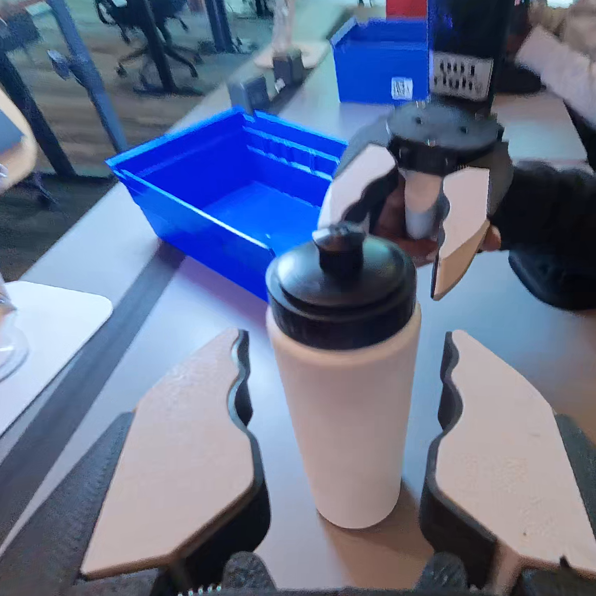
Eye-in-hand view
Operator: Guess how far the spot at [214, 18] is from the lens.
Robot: about 388.7 cm
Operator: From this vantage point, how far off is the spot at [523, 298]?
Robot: about 41.9 cm
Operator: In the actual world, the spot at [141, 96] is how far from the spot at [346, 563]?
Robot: about 368.7 cm
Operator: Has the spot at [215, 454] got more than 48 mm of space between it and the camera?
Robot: yes
